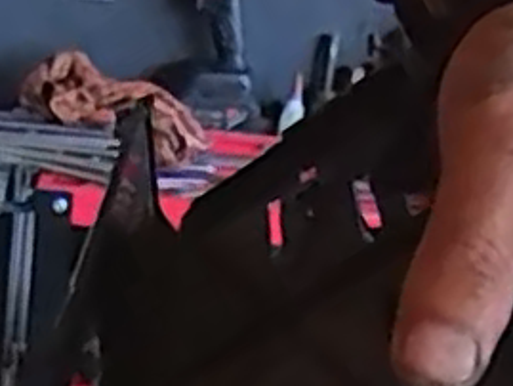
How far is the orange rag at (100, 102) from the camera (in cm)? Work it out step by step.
Opposite edges: (31, 70), (206, 146)
Physical span ≈ 22.6 cm
Apparent span = √((206 − 31)² + (146 − 70)²) = 191 px
Focal length ≈ 1130 px
Distance from the camera = focal length × physical span / apparent span = 1130 × 22.6 / 191 = 133.7 cm
